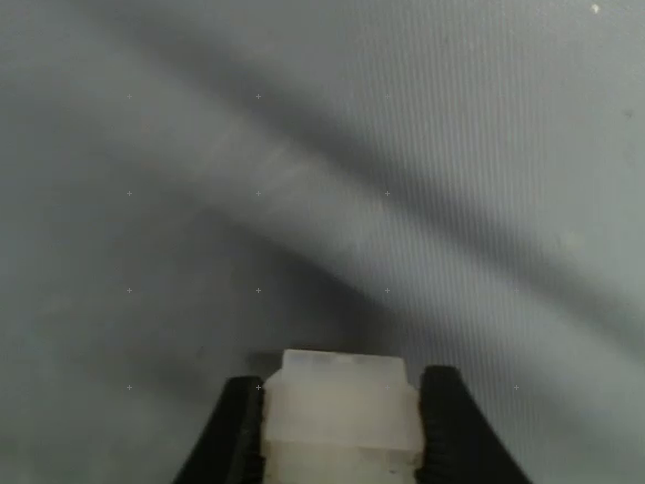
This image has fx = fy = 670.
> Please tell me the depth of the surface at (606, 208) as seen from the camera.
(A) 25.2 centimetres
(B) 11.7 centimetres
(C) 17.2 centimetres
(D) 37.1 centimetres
B
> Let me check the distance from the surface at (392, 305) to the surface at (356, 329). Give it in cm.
0.8 centimetres
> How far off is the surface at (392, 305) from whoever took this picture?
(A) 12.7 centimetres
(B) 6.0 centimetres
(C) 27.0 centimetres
A
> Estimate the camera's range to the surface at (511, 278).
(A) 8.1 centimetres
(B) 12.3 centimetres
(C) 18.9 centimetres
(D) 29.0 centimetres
B
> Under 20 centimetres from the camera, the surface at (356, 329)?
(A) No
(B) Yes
B
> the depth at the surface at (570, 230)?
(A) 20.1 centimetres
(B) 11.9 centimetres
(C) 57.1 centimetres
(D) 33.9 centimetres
B
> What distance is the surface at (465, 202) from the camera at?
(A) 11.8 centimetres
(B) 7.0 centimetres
A
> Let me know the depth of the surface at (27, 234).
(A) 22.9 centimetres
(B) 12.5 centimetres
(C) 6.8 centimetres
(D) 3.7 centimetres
B
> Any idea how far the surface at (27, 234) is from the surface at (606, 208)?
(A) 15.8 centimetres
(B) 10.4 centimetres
B
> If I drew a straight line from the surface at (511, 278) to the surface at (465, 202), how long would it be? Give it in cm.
1.7 centimetres
